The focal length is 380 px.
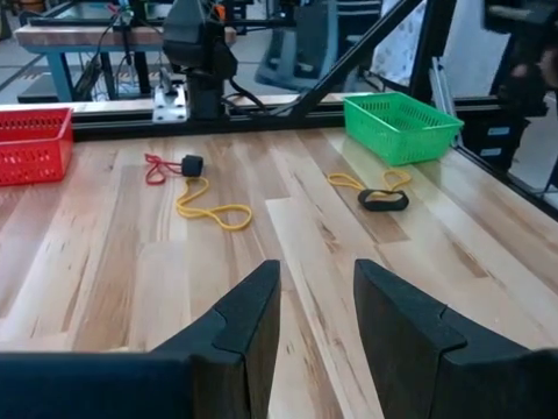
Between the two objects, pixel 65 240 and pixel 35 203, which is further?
pixel 35 203

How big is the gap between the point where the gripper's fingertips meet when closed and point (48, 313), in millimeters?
267

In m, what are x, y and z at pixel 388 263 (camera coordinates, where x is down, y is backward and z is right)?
(0.050, -0.348, 0.102)

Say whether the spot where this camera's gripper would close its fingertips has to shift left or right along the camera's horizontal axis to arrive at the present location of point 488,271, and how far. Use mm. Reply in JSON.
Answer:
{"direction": "right", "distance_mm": 182}

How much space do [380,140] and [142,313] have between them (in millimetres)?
376

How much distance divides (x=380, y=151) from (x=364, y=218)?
15.3 centimetres

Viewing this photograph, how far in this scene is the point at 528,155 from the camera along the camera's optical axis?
8.369ft

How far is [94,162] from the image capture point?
1.638 feet

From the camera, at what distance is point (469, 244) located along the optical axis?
14.78 inches

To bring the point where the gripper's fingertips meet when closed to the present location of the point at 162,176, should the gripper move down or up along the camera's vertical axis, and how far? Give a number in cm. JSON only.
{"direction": "up", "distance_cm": 6.1}

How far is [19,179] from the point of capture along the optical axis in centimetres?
43.9

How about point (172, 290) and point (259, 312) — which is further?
point (172, 290)

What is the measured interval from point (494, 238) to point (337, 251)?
0.171 meters

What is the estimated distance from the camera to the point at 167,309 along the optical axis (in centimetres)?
29.6

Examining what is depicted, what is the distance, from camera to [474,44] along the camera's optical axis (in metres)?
2.483

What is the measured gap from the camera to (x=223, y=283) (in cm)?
32.1

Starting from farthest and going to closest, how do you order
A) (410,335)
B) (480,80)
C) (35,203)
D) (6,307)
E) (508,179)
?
(480,80)
(508,179)
(35,203)
(6,307)
(410,335)

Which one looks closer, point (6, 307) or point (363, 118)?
point (6, 307)

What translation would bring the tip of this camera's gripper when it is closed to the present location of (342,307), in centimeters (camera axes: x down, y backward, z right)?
(5.9, -19.2, 3.9)

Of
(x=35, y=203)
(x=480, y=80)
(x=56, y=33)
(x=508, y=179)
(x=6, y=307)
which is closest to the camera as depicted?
(x=6, y=307)

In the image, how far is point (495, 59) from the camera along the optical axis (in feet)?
7.696

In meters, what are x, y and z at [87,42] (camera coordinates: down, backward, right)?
(-0.607, -1.380, -0.696)

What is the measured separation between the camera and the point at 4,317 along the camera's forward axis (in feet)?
0.936

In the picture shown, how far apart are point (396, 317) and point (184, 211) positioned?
358 mm

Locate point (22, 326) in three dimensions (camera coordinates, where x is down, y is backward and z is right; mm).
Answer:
(86, -279, -189)

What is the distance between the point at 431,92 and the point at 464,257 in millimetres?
370

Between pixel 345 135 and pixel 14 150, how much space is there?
1.455 feet
